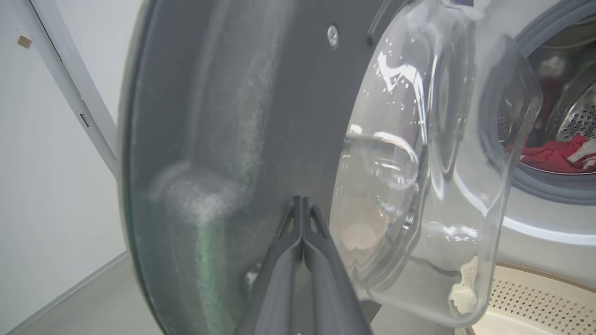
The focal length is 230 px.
Query: Of the two, the spot at pixel (x=539, y=197) and the spot at pixel (x=549, y=44), which one is farther back? Return JSON.
Result: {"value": "spot at pixel (x=539, y=197)"}
Query: Compute the depth of the spot at pixel (x=539, y=228) in camera coordinates. (in m) Return JSON.
Result: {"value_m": 0.386}
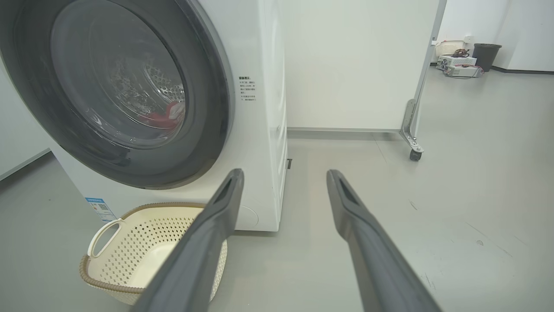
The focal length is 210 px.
Query: Of the two, the spot at pixel (x=93, y=93) and the spot at pixel (x=245, y=81), which one is farther back? Return JSON.
Result: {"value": "spot at pixel (x=93, y=93)"}
Query: Compute the depth of the spot at pixel (x=209, y=122) in camera coordinates. (in m) Return JSON.
Result: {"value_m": 0.376}
